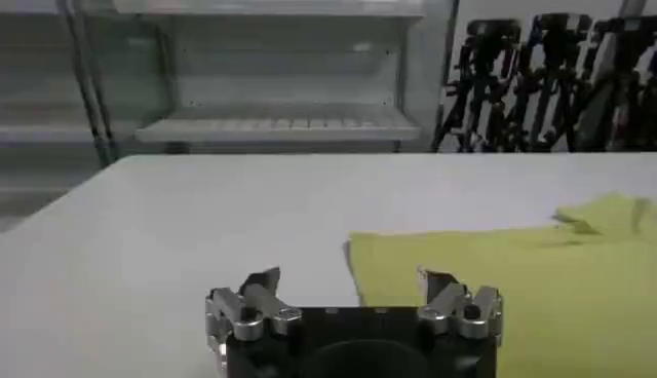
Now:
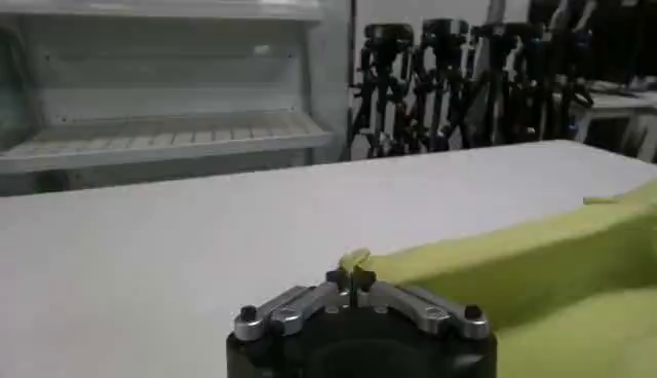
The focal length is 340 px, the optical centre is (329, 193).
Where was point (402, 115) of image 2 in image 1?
[499, 116]
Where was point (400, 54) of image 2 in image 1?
[504, 52]
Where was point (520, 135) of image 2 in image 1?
[646, 146]
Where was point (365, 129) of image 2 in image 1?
[457, 129]
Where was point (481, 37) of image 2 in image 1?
[608, 33]
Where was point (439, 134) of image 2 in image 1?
[541, 139]
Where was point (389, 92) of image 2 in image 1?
[487, 92]
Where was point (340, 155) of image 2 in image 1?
[427, 151]
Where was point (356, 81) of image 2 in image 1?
[452, 79]
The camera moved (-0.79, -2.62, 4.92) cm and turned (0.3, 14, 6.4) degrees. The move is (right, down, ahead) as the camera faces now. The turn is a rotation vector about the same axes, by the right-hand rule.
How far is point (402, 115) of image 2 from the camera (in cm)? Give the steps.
Match in image 1: (499, 116)
Lens distortion: small
With the camera's turn undone = (499, 116) rotated by (-0.3, -14, -6.4) degrees = (396, 111)
Shift in x = 396 − 402 = -6 px, too small to triangulate
Depth by eye ≈ 113.0 cm
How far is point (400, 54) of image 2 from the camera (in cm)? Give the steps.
Match in image 1: (504, 52)
Lens distortion: small
With the camera's turn undone = (504, 52) rotated by (-0.3, -14, -6.4) degrees = (394, 53)
Shift in x = 394 − 400 = -6 px, too small to triangulate
Depth by eye ≈ 109.9 cm
